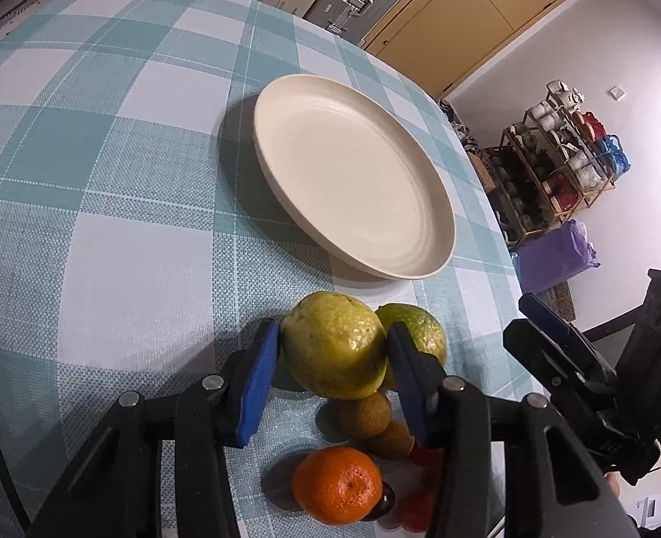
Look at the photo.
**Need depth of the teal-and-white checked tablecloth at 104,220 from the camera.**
The teal-and-white checked tablecloth at 104,220 is at a depth of 11.5 centimeters.

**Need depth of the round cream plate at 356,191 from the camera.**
The round cream plate at 356,191 is at a depth of 22.3 centimeters.

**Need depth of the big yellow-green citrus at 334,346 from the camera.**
The big yellow-green citrus at 334,346 is at a depth of 11.4 centimeters.

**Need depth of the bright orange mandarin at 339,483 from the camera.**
The bright orange mandarin at 339,483 is at a depth of 11.4 centimeters.

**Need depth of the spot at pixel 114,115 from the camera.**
The spot at pixel 114,115 is at a depth of 13.1 centimeters.

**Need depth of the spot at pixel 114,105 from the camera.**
The spot at pixel 114,105 is at a depth of 13.2 centimeters.

